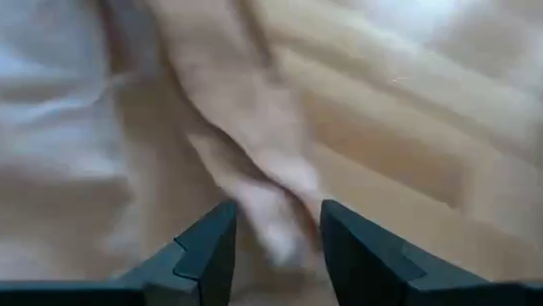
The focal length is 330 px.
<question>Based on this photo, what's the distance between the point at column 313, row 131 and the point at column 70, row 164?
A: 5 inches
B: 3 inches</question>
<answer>A</answer>
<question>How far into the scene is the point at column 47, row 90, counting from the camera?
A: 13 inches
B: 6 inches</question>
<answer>B</answer>
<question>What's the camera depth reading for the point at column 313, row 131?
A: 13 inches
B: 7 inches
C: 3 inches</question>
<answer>B</answer>
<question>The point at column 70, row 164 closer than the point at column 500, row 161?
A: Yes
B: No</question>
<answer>A</answer>
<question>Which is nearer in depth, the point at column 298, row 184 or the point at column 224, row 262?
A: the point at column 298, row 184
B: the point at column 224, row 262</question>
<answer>B</answer>
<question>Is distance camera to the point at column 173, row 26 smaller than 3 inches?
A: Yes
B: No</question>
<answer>B</answer>
